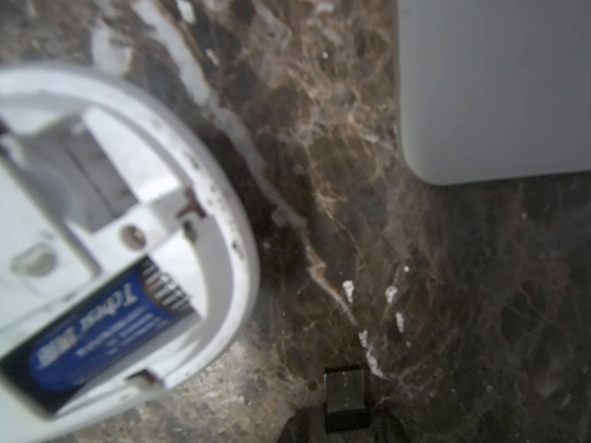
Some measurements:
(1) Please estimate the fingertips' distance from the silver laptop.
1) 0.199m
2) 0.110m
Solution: 2
